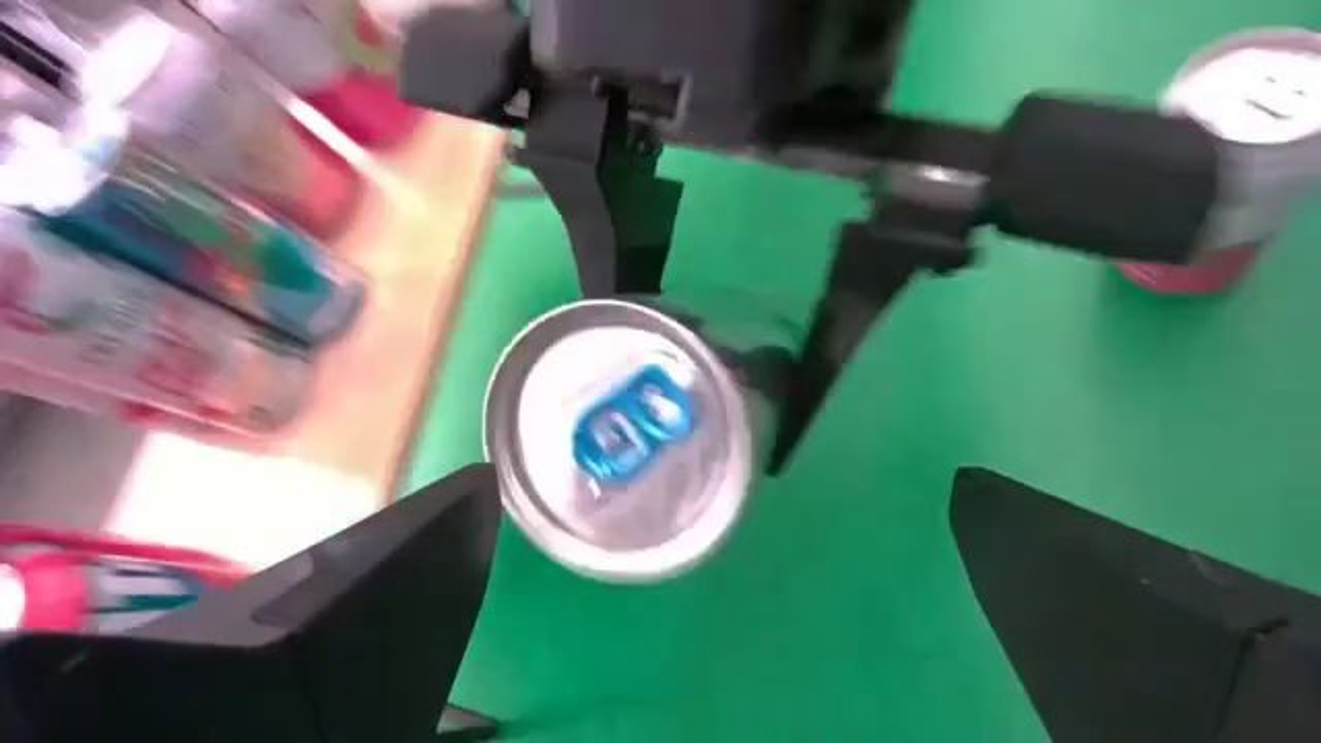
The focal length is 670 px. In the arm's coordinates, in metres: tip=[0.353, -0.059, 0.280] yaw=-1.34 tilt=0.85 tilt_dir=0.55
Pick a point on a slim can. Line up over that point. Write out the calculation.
Slim can: pixel (620, 434)
Where the gripper would land: (747, 512)
Error right in the image ≈ -0.023 m
Error up in the image ≈ 0.016 m
Image right, in the arm's axes = (cos(yaw), sin(yaw)) = (cos(-1.34), sin(-1.34)) = (0.229, -0.973)
Image up, in the arm's axes = (-sin(yaw), cos(yaw)) = (0.973, 0.229)
Move = error right × image right + error up × image up = -0.023 × (0.229, -0.973) + 0.016 × (0.973, 0.229) = (0.010, 0.026) m
New position = tip + move = (0.353, -0.059) + (0.010, 0.026) = (0.363, -0.033) m
Length of the move = √(0.010² + 0.026²) = 0.028 m
Already lined up (within 0.02 m)? 0.028 ≥ 0.02, so no
